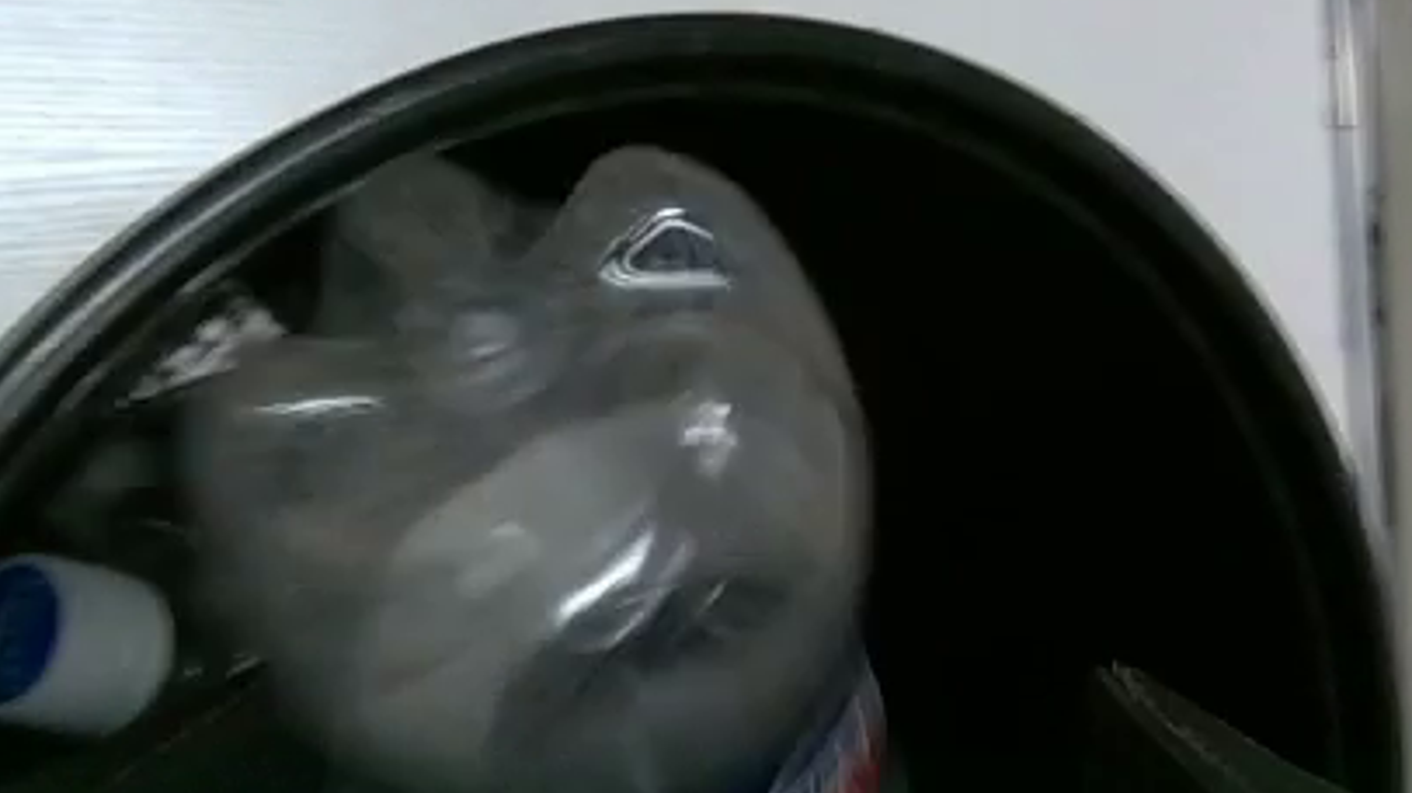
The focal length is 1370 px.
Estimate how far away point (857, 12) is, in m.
0.487
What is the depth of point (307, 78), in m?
0.389
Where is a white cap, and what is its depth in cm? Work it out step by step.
Pixel: (60, 648)
Edges: (45, 727), (76, 566)
Apparent size = √((76 − 45)² + (727 − 566)²) = 164 px
Actual size ≈ 2.8 cm
Distance = focal length × actual size ÷ apparent size = 1370 × 2.8 ÷ 164 = 23.4 cm
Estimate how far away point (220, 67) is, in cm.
37.7
